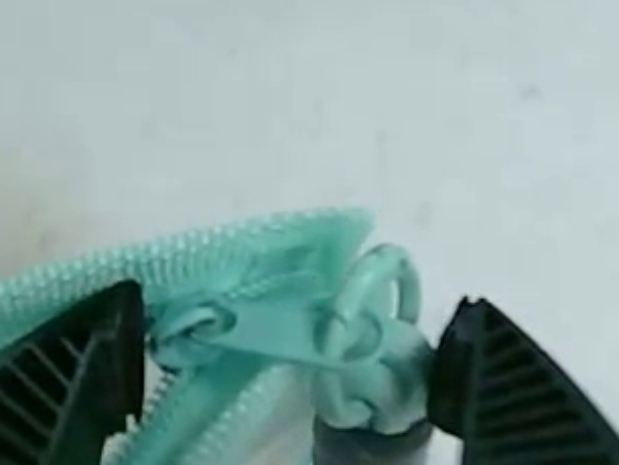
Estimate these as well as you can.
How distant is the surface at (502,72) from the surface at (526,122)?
2.1 cm

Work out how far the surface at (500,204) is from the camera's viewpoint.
32.1 cm

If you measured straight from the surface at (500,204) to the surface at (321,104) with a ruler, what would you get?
7.0 cm

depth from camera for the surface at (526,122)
33.0 cm

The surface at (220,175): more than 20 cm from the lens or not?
yes

